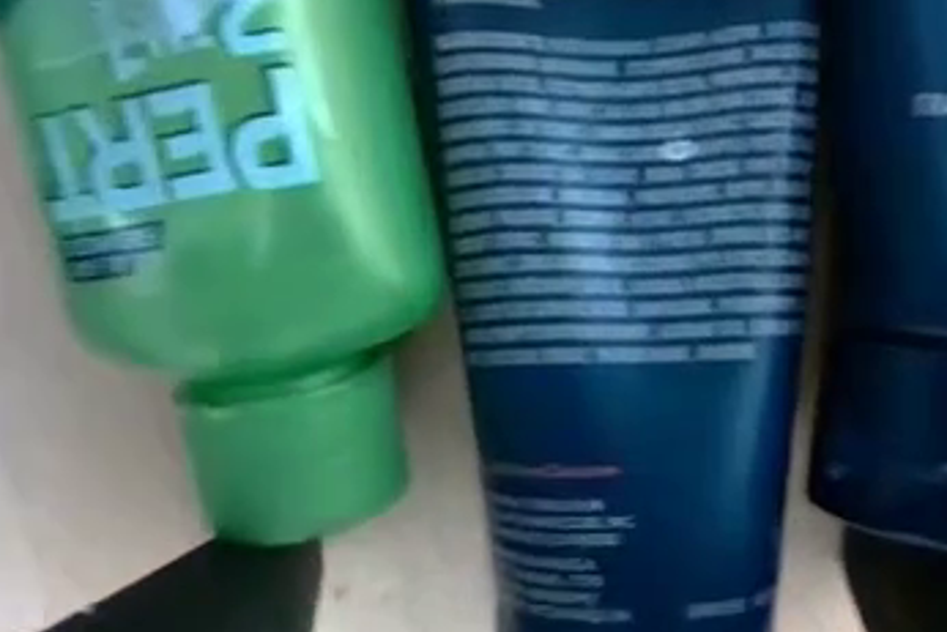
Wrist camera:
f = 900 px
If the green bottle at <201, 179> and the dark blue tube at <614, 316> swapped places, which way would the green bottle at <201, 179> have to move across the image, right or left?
Right.
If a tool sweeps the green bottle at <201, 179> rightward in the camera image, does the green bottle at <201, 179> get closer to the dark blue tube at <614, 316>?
Yes.
